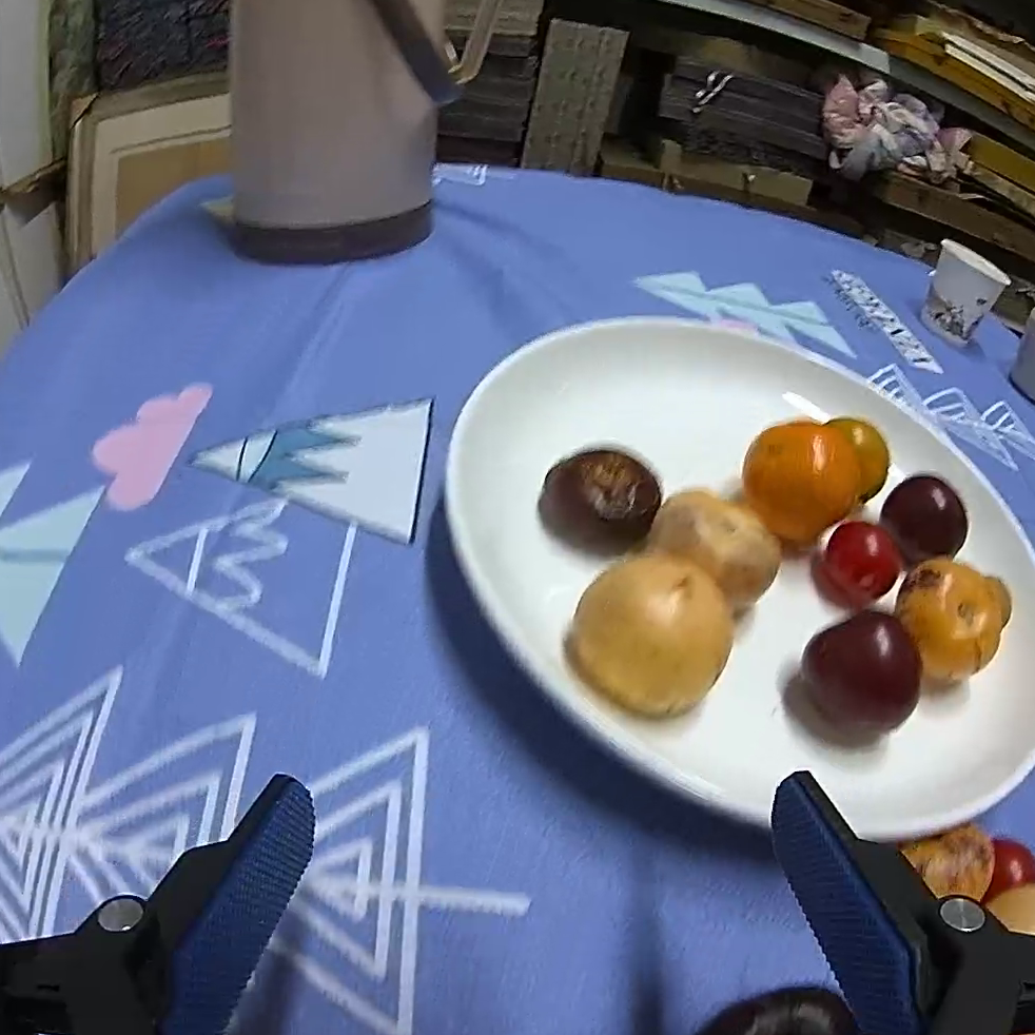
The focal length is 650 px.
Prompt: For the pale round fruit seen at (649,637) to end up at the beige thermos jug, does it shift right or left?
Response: Left.

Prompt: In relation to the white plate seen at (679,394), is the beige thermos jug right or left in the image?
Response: Left.

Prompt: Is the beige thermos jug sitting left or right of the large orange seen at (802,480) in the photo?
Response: Left.

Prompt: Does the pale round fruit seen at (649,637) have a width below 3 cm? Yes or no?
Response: No.

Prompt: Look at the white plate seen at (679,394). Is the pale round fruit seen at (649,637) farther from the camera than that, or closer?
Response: Closer.

